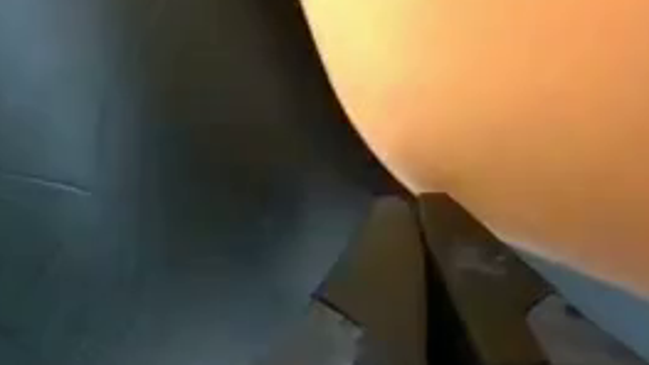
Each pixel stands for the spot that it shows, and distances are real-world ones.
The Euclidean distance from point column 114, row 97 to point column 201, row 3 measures 1.9 cm.
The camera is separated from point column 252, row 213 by 12.1 cm.
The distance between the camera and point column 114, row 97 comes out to 11.3 cm.
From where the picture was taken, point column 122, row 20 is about 11.3 cm away.
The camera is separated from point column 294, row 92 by 12.2 cm.
